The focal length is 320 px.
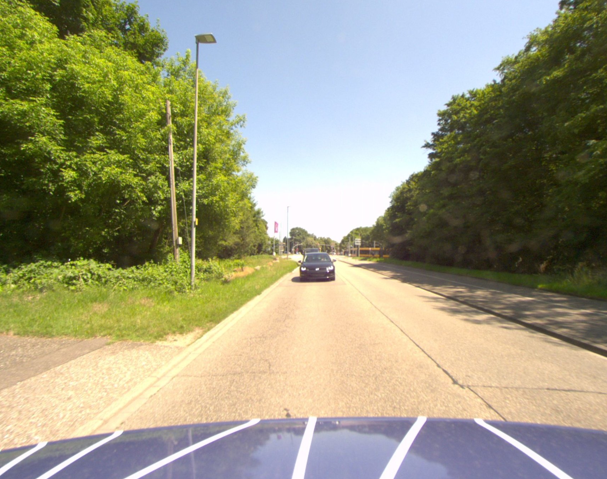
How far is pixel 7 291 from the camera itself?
7.51 meters

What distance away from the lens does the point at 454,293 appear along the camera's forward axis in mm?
13040

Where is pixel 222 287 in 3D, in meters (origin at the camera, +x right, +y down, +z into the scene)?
(-3.06, 1.84, 12.22)

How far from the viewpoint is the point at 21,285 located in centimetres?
755

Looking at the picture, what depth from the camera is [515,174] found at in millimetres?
19930

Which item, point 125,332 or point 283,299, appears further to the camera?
point 283,299

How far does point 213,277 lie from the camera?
1254 cm

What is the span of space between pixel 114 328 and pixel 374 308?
6.44 metres

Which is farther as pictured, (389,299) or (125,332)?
(389,299)

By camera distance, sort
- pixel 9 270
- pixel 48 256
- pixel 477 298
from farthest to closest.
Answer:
pixel 477 298
pixel 48 256
pixel 9 270

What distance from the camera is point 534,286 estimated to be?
13.5 m

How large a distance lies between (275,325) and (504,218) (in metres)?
20.8

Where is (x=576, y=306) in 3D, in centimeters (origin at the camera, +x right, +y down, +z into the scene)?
(867, 214, 989)

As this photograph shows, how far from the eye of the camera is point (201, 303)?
29.4ft

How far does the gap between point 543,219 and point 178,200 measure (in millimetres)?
17392

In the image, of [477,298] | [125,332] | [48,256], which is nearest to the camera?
[125,332]

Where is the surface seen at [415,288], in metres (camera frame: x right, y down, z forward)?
(5.31, 2.36, 15.04)

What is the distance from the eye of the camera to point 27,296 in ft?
24.1

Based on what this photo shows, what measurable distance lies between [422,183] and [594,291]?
69.3ft

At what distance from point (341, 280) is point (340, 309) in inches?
339

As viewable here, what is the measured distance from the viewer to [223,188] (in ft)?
45.2

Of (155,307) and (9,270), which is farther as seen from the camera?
(9,270)

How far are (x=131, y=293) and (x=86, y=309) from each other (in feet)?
5.51
